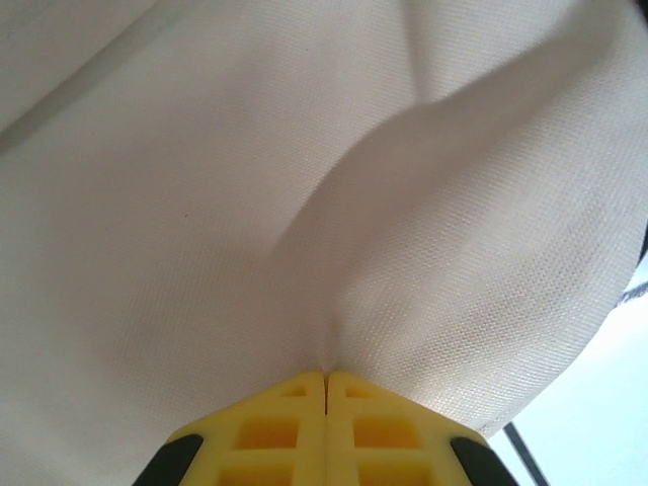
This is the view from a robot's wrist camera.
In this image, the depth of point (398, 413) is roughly 7.2 centimeters.
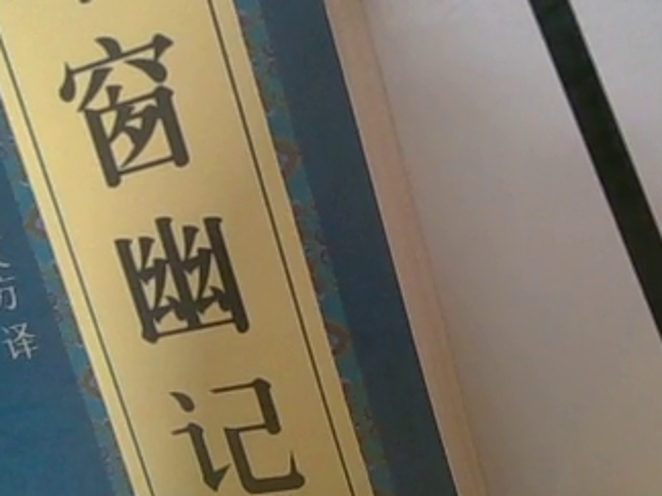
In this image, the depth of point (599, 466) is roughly 8.9 centimeters.
